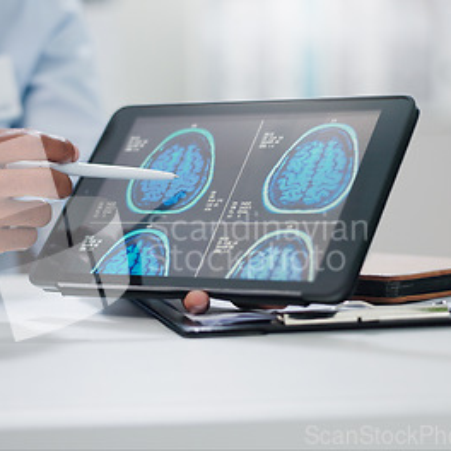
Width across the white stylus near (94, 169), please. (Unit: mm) About 7 mm.
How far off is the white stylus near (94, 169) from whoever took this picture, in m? About 0.764 m.
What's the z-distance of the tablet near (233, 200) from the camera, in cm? About 74.2 cm.
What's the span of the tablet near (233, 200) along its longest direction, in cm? About 21.6 cm.
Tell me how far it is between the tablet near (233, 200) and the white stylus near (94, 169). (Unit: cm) About 8.6 cm.
